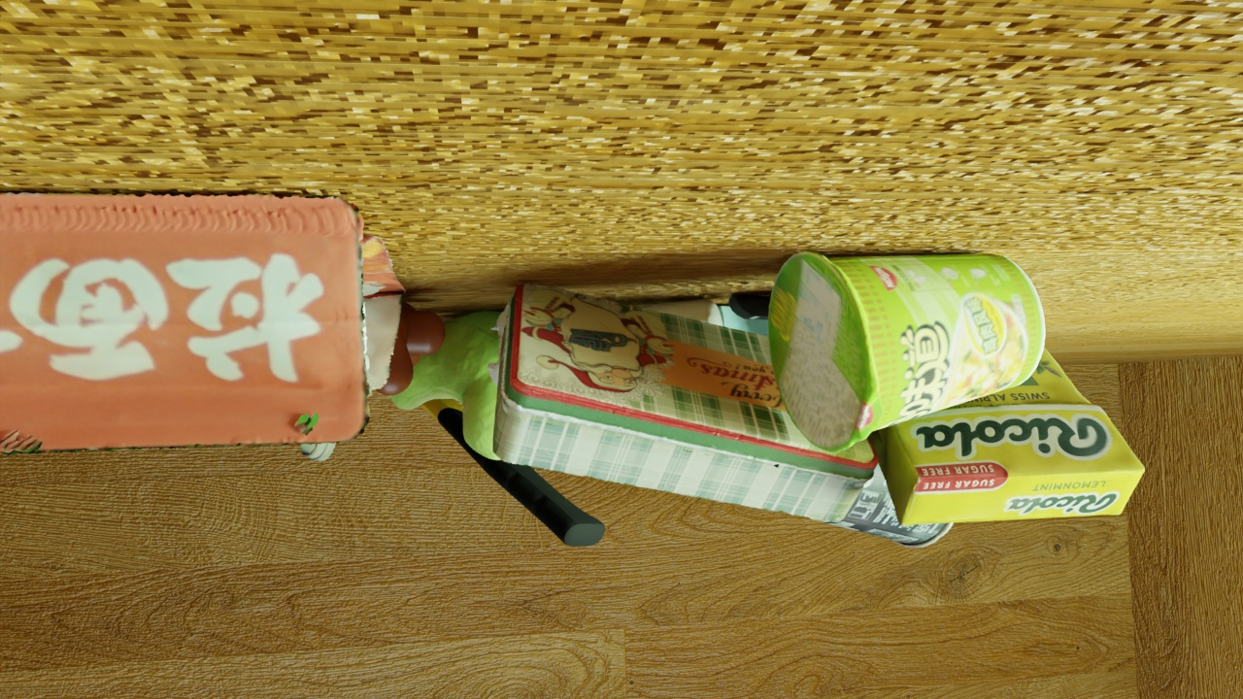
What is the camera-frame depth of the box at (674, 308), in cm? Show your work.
Edges: (488, 367), (720, 311)
Physical span across the view ≈ 16.1 cm
Span in the image = √((720 - 488)² + (367 - 311)²) = 239 px
Focal length ≈ 890 px
Depth = focal length × physical span / span in the image = 890 × 16.1 / 239 = 60.0 cm
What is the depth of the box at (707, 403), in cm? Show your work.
Edges: (499, 374), (872, 449)
Physical span across the view ≈ 21.3 cm
Span in the image = √((872 - 499)² + (449 - 374)²) = 380 px
Depth = focal length × physical span / span in the image = 890 × 21.3 / 380 = 49.9 cm
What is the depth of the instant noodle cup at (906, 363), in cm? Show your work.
Edges: (770, 349), (1044, 349)
Physical span across the view ≈ 13.7 cm
Span in the image = 1044 - 770 = 274 px
Depth = focal length × physical span / span in the image = 890 × 13.7 / 274 = 44.5 cm
